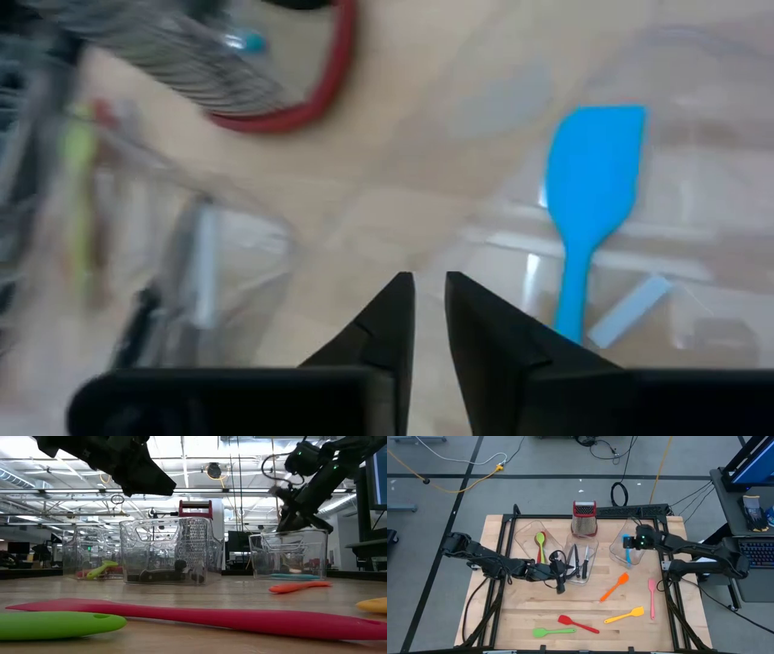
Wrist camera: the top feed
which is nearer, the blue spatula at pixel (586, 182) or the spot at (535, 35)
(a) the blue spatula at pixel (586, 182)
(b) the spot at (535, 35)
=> a
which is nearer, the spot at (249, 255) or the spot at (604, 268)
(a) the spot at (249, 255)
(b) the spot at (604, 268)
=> b
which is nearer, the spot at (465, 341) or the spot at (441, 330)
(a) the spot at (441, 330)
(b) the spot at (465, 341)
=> b
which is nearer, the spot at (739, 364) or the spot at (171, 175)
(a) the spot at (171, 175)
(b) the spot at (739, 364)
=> b
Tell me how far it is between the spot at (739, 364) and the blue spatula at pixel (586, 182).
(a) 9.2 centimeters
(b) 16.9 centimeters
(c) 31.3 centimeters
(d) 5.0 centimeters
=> a
